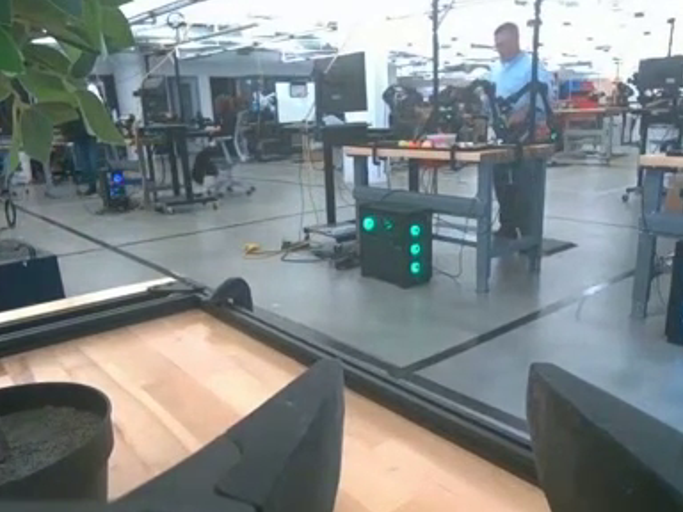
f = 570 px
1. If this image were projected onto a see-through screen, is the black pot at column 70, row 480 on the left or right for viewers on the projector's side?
left
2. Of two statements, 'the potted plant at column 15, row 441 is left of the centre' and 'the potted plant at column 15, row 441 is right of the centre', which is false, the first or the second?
the second
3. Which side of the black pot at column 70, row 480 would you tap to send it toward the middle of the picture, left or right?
left
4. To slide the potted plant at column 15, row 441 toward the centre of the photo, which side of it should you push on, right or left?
left
